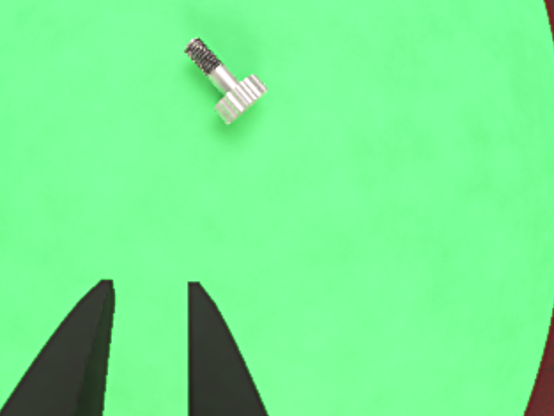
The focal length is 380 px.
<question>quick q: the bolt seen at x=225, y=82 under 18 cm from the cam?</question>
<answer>No</answer>
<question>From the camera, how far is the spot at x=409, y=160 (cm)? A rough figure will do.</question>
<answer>~38 cm</answer>
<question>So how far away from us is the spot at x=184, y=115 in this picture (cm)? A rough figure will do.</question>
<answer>~33 cm</answer>
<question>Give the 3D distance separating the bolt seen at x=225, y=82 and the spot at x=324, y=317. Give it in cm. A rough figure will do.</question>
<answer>~24 cm</answer>
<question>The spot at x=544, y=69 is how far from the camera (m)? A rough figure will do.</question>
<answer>~0.44 m</answer>
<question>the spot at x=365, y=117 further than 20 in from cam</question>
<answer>No</answer>
